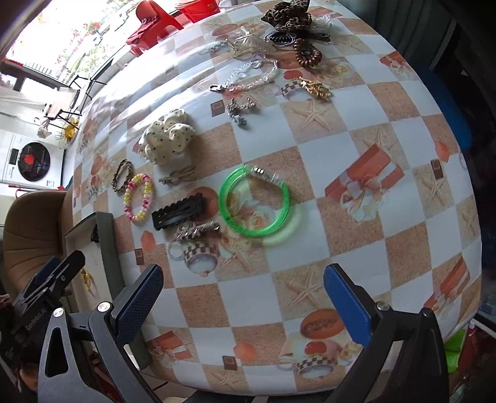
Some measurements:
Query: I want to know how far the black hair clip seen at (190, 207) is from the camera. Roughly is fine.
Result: The distance from the camera to the black hair clip seen at (190, 207) is 9 inches.
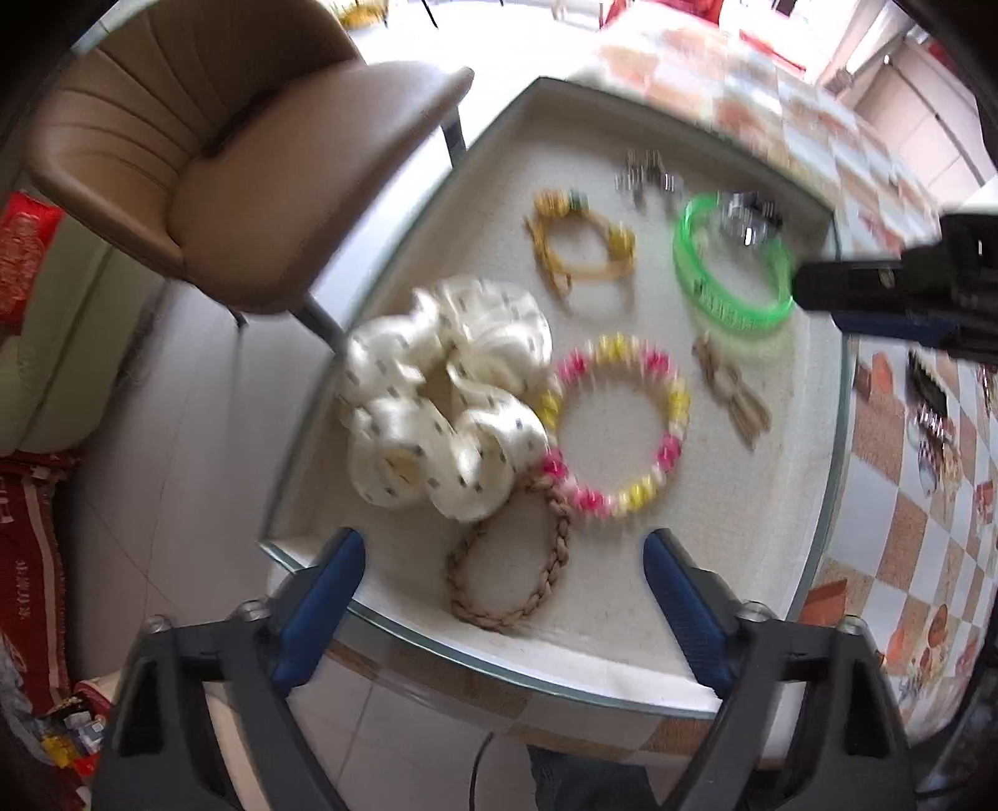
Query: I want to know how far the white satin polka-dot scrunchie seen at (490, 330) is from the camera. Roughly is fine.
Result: The distance from the camera to the white satin polka-dot scrunchie seen at (490, 330) is 6 inches.
